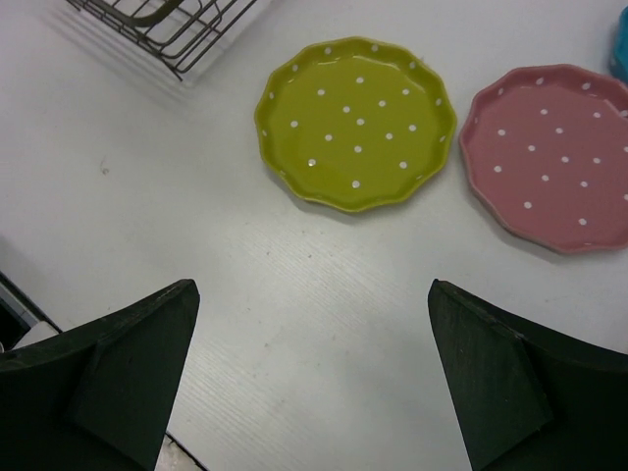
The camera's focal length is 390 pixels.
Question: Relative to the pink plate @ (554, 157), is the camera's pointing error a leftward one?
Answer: yes

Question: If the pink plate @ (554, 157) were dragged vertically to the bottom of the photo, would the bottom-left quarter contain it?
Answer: no

